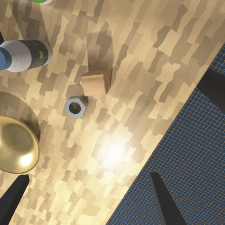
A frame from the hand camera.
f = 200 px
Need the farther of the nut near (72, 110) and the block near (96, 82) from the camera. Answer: nut
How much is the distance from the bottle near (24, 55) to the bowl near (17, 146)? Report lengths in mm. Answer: 251
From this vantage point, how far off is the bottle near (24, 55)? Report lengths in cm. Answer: 28
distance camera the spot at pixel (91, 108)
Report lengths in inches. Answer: 16
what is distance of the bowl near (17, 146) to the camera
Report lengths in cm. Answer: 45
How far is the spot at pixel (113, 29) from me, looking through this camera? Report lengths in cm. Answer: 34
